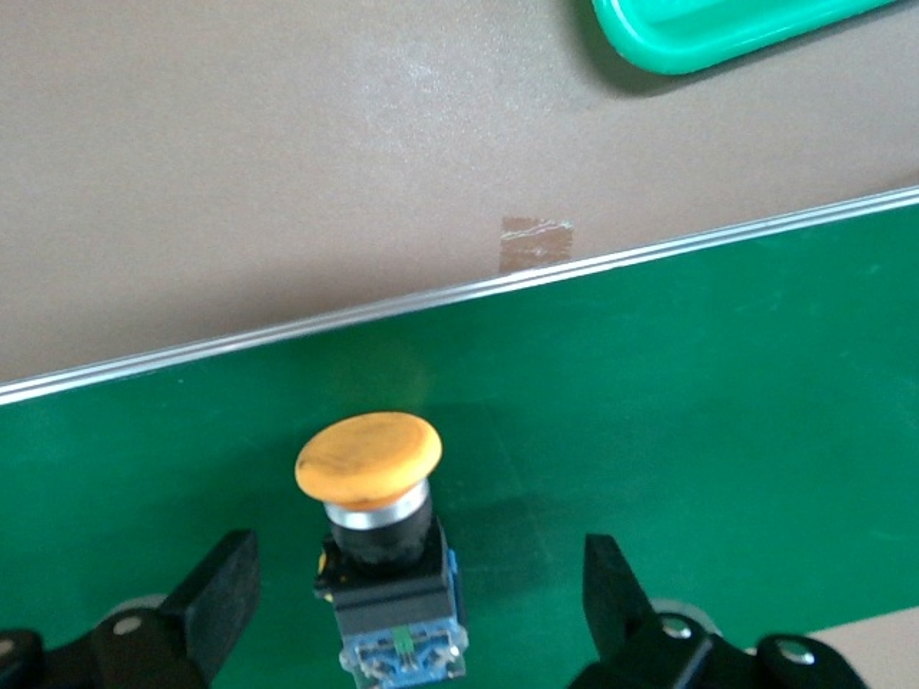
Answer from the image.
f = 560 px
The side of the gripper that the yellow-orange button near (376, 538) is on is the left.
